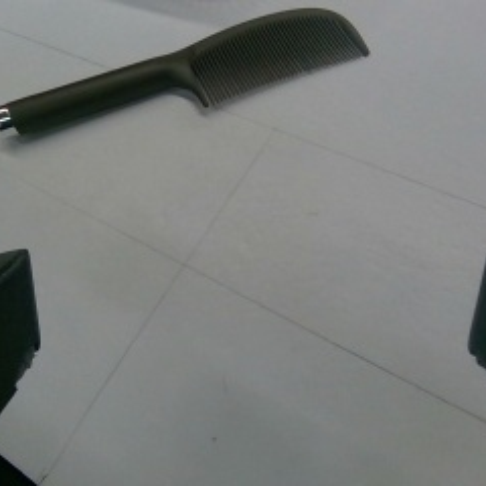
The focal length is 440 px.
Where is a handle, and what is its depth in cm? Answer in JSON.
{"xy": [61, 106], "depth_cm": 24.7}
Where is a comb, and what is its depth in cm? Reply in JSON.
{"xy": [296, 41], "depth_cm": 26.3}
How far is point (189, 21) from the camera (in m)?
0.291
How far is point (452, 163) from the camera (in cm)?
21.9
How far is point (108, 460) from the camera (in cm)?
17.6
